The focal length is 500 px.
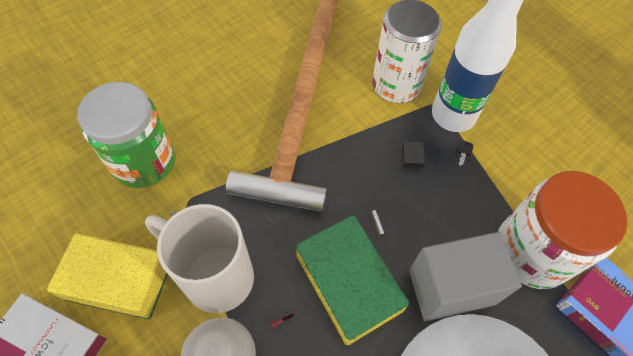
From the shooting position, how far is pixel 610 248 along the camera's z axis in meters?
0.434

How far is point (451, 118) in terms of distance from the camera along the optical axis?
1.986 ft

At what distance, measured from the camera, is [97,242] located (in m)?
0.511

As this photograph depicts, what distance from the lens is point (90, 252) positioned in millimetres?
506

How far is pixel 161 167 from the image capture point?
0.565 m

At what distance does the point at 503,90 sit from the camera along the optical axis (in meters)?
0.659

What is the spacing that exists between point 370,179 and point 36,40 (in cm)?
48.1

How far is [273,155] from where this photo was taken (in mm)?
606

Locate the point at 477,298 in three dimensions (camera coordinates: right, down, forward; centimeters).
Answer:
(15.1, 11.3, 46.3)

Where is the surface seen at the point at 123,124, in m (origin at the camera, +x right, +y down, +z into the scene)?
(-0.186, -0.052, 0.493)

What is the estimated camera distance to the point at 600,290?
50.9 cm

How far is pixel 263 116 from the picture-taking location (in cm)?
63.2

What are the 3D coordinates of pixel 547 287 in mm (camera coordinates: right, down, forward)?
(248, 117, 524)

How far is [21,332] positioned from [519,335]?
0.479 meters
